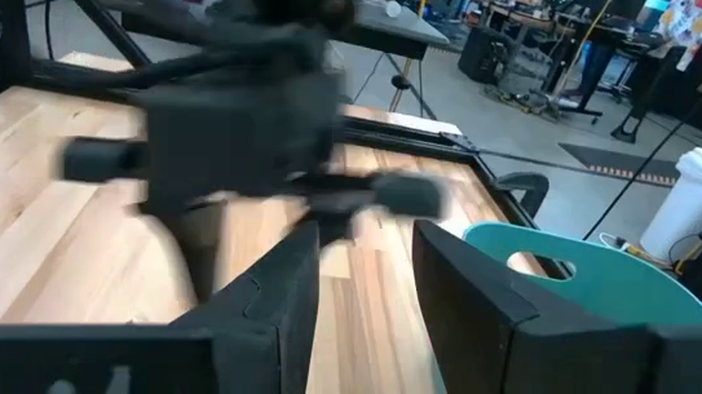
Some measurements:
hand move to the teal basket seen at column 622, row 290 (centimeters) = 23.2 right / 16.3 down / 18.8 forward
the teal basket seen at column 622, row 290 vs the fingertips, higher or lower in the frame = lower
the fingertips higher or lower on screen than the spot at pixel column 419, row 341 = higher
